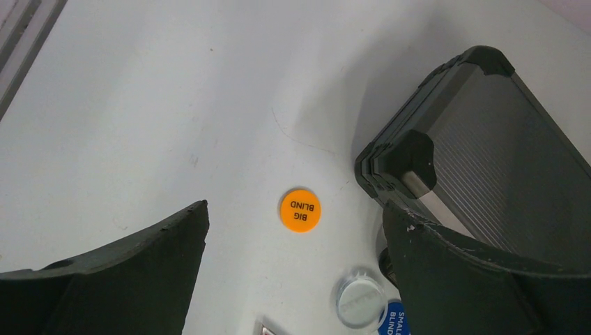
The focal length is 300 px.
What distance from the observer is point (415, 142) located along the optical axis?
291 millimetres

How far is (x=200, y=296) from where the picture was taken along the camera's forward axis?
306 millimetres

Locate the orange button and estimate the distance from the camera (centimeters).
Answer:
[300, 210], 34.6 centimeters

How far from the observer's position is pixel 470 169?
304 mm

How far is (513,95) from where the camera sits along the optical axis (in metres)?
0.34

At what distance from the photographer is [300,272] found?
1.118 feet

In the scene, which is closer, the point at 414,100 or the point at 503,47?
the point at 414,100

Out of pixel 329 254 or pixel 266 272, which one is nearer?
pixel 266 272

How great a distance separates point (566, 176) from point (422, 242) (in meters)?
0.37

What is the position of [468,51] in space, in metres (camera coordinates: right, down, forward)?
(0.198, -0.135, 0.343)

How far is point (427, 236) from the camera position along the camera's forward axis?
0.10 m

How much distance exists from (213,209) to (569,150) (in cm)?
42.1

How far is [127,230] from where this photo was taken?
0.29 metres

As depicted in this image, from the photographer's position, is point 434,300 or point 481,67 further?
point 481,67

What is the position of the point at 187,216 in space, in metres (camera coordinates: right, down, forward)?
(-0.044, 0.020, 0.120)

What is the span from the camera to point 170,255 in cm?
10.4

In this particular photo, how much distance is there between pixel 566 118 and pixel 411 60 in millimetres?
318

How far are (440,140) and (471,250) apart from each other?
240mm
